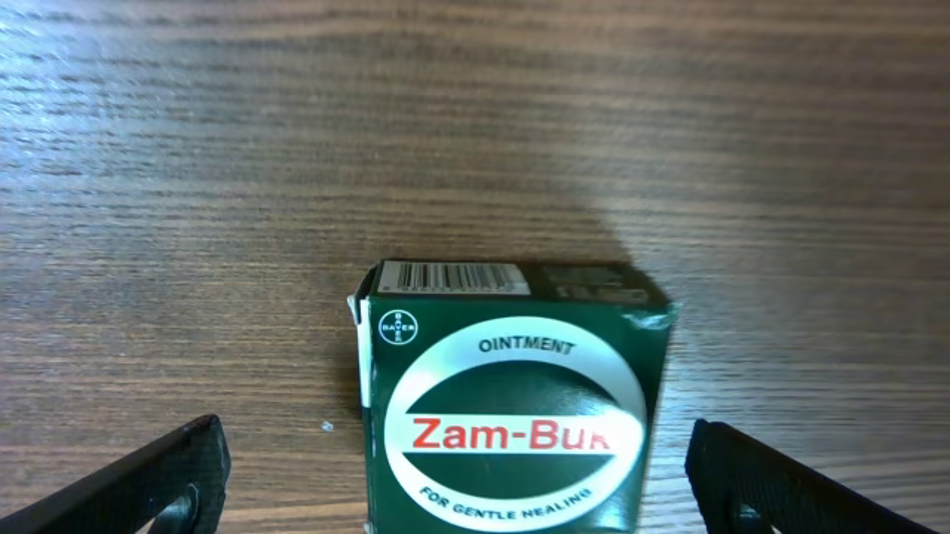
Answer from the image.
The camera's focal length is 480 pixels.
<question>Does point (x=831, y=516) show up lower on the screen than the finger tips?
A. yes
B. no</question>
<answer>A</answer>
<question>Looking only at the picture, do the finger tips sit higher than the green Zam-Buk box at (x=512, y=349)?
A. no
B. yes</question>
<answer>A</answer>
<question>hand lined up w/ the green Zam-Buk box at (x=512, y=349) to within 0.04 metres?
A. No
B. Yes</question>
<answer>B</answer>
